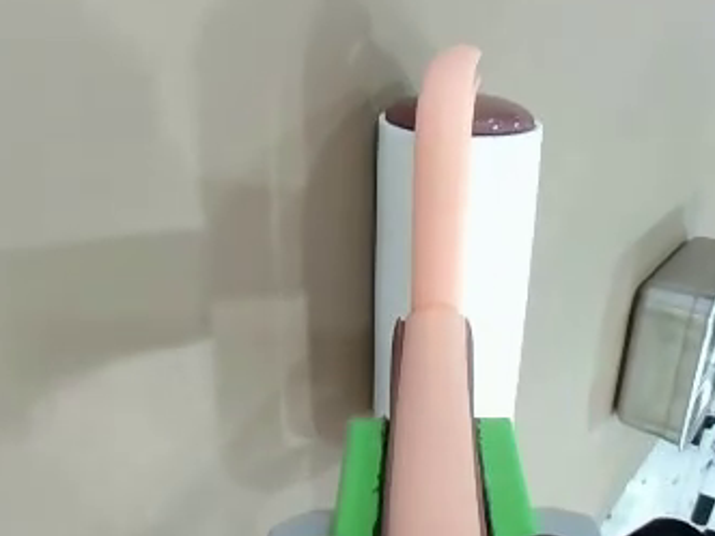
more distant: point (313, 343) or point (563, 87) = point (563, 87)
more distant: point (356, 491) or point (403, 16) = point (403, 16)
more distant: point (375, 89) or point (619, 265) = point (619, 265)
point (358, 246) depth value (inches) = 9.1
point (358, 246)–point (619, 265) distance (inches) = 10.9
